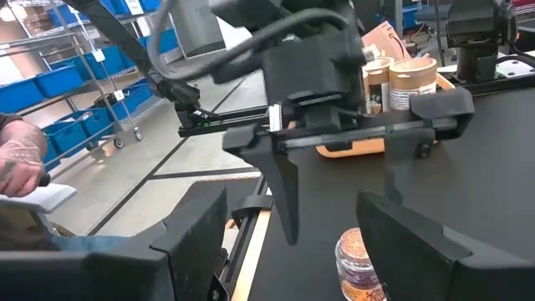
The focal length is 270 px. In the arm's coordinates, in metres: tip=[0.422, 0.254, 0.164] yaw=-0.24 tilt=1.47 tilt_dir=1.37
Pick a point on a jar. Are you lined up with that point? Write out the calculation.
Jar: pixel (359, 259)
Where the gripper would land if it went straight down: below the image
Offset right in the image ≈ 0.024 m
Offset up in the image ≈ 0.053 m
Image right, in the arm's axes = (cos(yaw), sin(yaw)) = (cos(-0.24), sin(-0.24)) = (0.971, -0.238)
Image up, in the arm's axes = (-sin(yaw), cos(yaw)) = (0.238, 0.971)
Move = offset right × image right + offset up × image up = 0.024 × (0.971, -0.238) + 0.053 × (0.238, 0.971) = (0.036, 0.046) m
Target = tip + move = (0.422, 0.254) + (0.036, 0.046) = (0.458, 0.300) m
Distance to move = √(0.036² + 0.046²) = 0.058 m
Lined up (within 0.02 m)? 0.058 ≥ 0.02, so no
